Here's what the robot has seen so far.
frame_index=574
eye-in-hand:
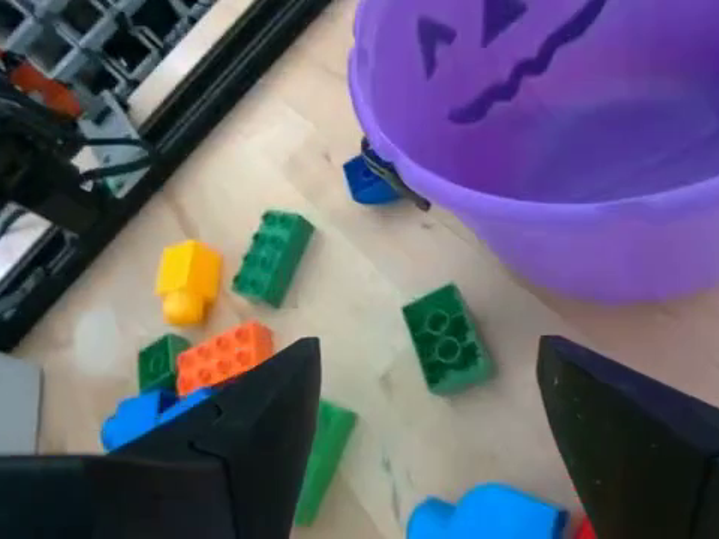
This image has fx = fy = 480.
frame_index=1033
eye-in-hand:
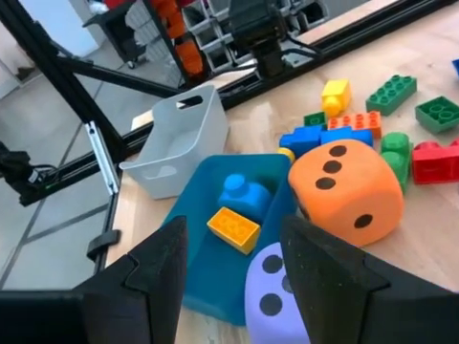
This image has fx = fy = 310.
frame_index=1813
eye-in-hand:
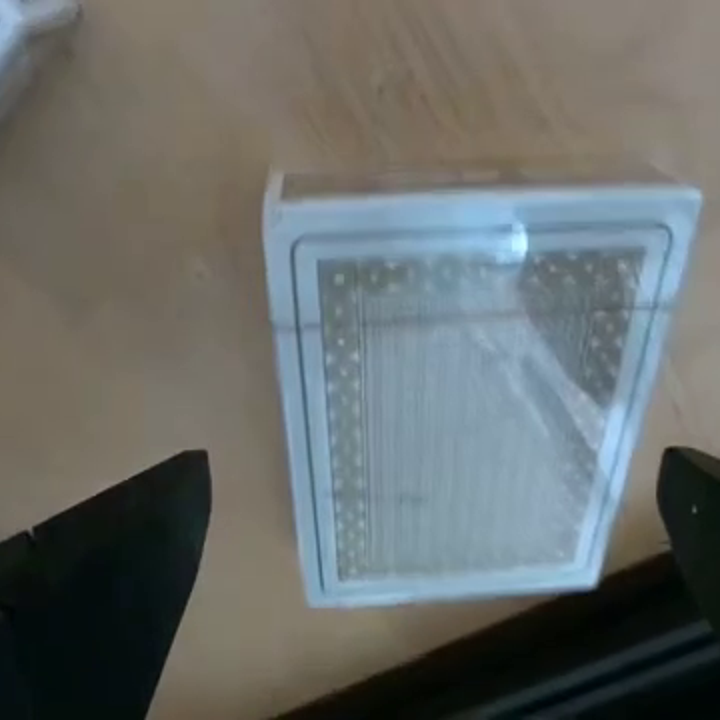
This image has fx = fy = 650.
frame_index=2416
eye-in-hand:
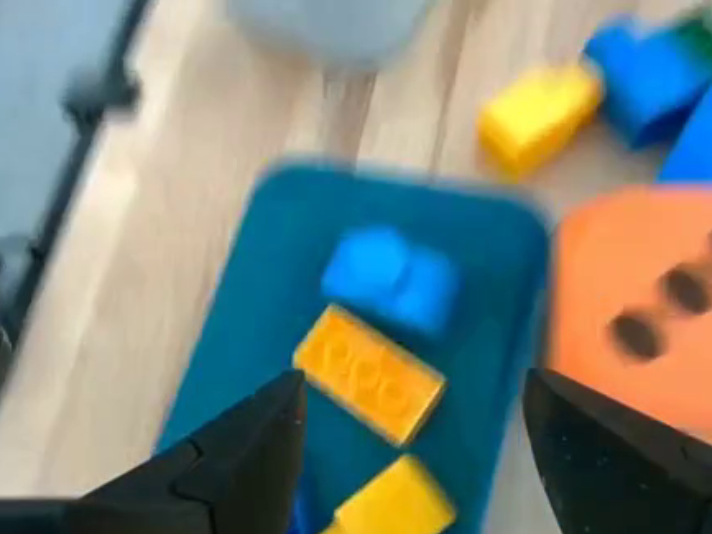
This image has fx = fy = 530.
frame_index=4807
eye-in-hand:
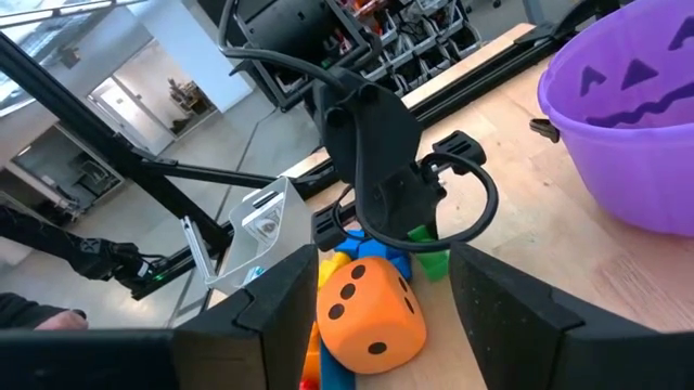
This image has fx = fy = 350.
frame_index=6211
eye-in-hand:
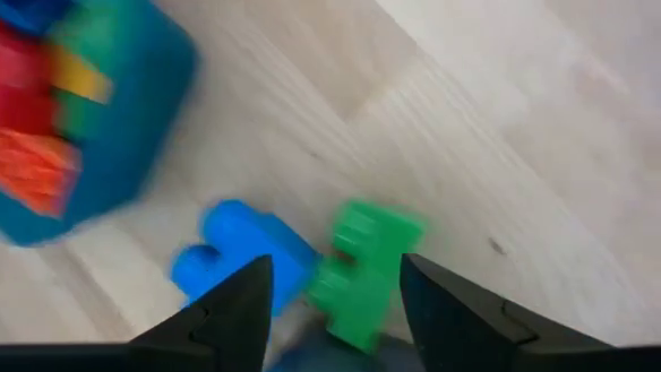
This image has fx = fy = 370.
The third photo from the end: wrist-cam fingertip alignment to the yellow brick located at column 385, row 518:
left: 0.1 inches, then down: 3.7 inches
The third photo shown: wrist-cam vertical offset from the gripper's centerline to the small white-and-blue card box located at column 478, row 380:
up: 0.4 inches
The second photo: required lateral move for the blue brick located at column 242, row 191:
right
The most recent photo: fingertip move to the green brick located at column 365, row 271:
right: 0.7 inches, then down: 1.2 inches, then forward: 2.0 inches
